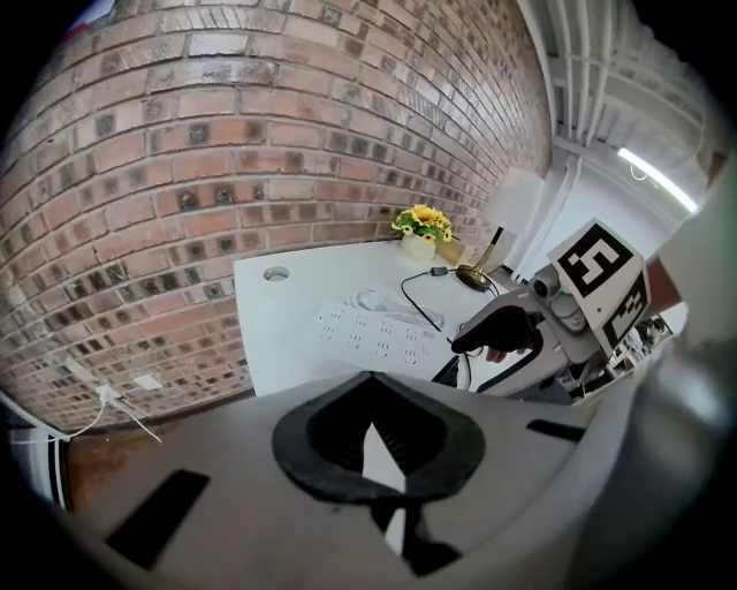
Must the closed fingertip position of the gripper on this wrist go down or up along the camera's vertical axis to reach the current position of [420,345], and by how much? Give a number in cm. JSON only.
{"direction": "down", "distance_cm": 3.4}

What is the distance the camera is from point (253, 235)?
14.38 inches

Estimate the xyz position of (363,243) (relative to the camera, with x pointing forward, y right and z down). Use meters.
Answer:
(0.583, -0.021, -0.158)

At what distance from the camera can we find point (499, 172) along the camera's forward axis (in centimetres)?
87.1

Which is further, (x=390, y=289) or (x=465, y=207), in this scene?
(x=465, y=207)

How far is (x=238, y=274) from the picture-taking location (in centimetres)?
33.3

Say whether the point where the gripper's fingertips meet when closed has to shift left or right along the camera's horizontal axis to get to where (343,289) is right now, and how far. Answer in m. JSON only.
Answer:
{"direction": "left", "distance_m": 0.064}

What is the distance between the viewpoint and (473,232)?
1.163 m

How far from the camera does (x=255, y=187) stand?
30.3 centimetres

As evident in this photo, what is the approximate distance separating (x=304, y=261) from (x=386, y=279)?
0.216m

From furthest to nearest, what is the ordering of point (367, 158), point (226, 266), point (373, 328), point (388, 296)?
1. point (367, 158)
2. point (226, 266)
3. point (388, 296)
4. point (373, 328)

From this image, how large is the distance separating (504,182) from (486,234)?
1259mm

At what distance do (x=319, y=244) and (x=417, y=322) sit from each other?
357 mm

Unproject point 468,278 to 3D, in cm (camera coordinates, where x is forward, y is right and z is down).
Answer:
(53.1, 32.8, -3.8)

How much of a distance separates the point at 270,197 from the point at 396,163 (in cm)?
38.4

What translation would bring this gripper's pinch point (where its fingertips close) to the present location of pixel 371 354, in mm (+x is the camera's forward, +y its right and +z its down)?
(123, -5, 37)

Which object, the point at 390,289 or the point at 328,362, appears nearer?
the point at 328,362

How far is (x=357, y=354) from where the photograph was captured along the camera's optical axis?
232 mm

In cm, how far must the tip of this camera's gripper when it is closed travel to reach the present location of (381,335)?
15.3

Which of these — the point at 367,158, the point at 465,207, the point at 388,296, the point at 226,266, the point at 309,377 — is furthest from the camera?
the point at 465,207

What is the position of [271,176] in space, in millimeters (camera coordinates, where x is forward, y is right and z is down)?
(310, -214, -246)

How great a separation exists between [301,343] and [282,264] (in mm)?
230

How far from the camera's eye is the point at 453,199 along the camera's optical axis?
757mm

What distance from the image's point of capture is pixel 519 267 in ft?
9.142

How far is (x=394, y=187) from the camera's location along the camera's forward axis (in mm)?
523

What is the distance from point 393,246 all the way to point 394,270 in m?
0.174

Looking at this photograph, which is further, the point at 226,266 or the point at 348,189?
the point at 348,189
